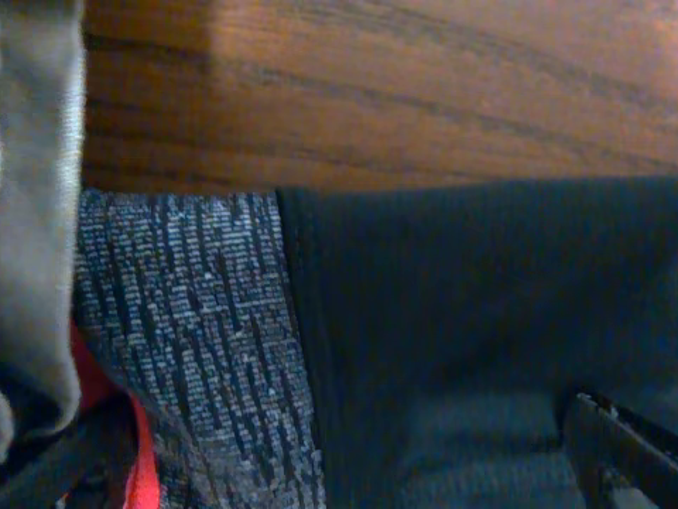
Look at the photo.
the point at x=417, y=431 z-depth = 9.8cm
the point at x=218, y=395 camera range = 9.2cm
the point at x=204, y=413 distance to camera = 9.2cm
the point at x=221, y=176 depth beyond the point at x=675, y=453 = 2.7cm
the point at x=479, y=433 z distance from camera = 9.9cm
depth reading for the point at x=675, y=371 = 9.7cm
